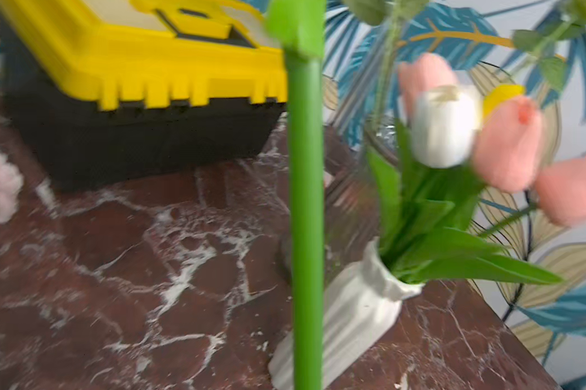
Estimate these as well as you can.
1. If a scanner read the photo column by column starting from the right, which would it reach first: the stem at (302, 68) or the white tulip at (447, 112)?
The white tulip
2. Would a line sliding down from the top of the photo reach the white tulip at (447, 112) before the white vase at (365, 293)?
Yes
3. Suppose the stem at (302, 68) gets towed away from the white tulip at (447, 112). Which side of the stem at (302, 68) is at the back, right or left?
Right
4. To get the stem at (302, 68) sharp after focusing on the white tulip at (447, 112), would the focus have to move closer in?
Yes
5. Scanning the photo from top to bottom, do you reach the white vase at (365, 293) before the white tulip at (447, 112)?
No
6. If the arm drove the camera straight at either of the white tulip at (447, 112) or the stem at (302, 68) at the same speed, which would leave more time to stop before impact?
The white tulip
